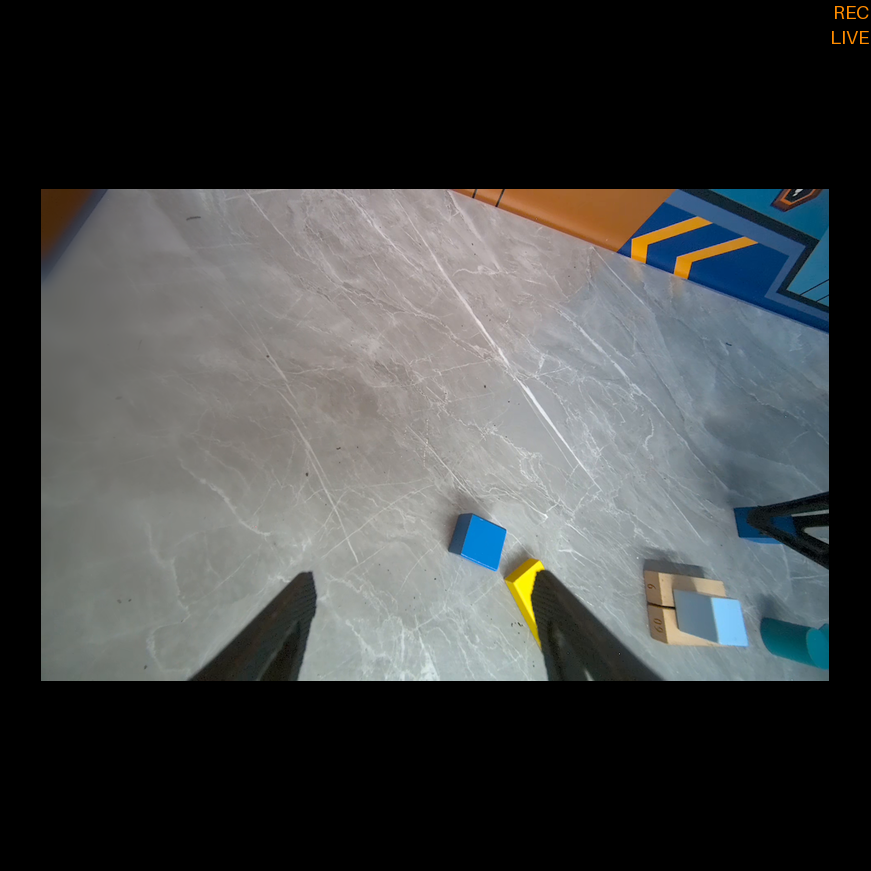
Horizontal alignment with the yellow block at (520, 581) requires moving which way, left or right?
Right.
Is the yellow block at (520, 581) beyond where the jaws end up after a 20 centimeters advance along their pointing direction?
No.
